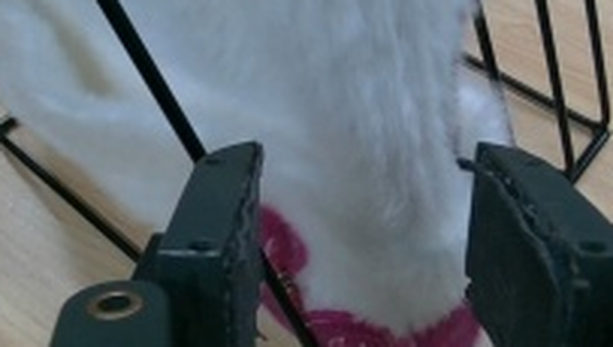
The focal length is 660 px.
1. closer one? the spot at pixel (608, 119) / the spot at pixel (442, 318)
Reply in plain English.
Looks like the spot at pixel (442, 318).
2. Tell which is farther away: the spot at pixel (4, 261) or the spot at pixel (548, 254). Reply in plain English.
The spot at pixel (4, 261) is further away.
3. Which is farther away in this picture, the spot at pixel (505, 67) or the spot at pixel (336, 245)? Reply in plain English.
It would be the spot at pixel (505, 67).
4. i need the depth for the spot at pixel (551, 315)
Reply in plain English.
Approximately 0.076 metres.
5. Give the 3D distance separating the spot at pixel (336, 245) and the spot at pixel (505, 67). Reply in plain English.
Close to 0.161 metres.
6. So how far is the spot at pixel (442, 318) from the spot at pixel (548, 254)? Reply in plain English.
About 0.090 metres apart.
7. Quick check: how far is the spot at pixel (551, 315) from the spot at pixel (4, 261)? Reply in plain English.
Close to 0.205 metres.
